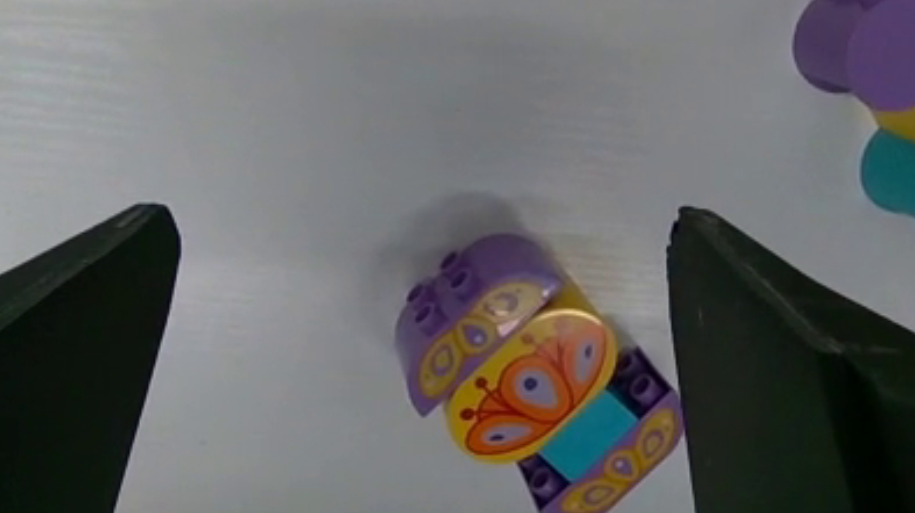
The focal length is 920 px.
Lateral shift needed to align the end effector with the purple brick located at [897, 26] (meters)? right 0.151
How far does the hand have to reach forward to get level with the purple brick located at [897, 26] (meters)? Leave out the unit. 0.127
